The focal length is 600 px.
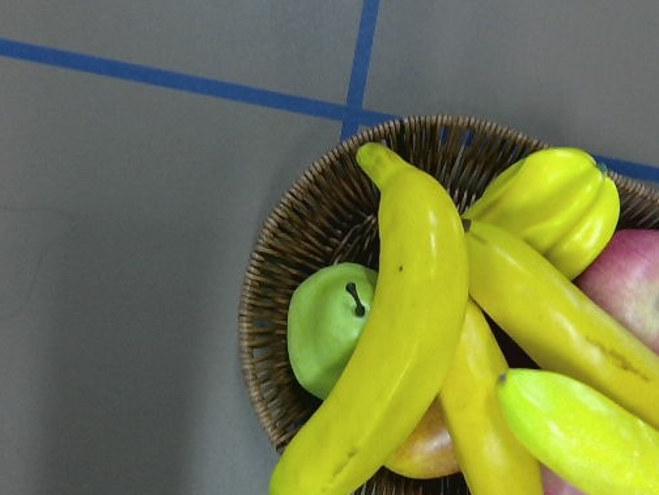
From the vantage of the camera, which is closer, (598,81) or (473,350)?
(473,350)

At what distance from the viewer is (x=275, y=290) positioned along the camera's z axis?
1.140ft

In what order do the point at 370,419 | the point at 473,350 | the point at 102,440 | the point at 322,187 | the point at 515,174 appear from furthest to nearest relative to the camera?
the point at 102,440
the point at 322,187
the point at 515,174
the point at 473,350
the point at 370,419

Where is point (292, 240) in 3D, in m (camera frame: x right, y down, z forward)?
(-0.021, -0.004, 0.345)

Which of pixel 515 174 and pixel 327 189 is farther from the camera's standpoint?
pixel 327 189

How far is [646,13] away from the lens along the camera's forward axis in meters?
0.388

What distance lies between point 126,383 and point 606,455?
0.265 m

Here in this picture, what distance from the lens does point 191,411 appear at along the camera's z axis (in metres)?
0.369

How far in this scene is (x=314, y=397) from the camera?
1.178 feet

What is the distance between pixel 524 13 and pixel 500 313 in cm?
21.2

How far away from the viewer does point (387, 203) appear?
28.3cm

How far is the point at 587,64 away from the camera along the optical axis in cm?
38.6

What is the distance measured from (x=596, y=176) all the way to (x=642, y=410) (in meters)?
0.114

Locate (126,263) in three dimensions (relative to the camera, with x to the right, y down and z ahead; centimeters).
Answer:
(-12.2, 1.0, 36.7)

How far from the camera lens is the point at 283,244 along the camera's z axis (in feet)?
1.124

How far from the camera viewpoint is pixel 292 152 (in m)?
0.374

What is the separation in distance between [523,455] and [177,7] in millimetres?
318

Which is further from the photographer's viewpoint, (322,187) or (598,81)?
(598,81)

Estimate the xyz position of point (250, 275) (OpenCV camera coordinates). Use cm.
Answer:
(-4.3, 1.5, 33.0)

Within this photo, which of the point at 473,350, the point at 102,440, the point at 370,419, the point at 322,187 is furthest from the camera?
the point at 102,440

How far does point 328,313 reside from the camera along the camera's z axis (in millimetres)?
293

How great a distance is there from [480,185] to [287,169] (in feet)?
0.393

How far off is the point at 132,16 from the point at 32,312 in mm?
187
